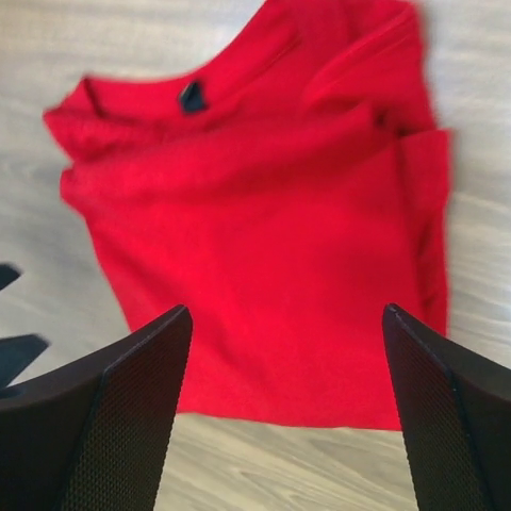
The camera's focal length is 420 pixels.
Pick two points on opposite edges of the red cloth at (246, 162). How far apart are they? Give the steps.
True size ~ 23.5 cm
Opposite edges: (246, 25), (246, 418)
Size in the image = 418 - 25 = 393 px
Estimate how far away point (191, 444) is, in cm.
36.0
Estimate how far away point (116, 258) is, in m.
0.261
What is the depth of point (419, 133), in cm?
19.7
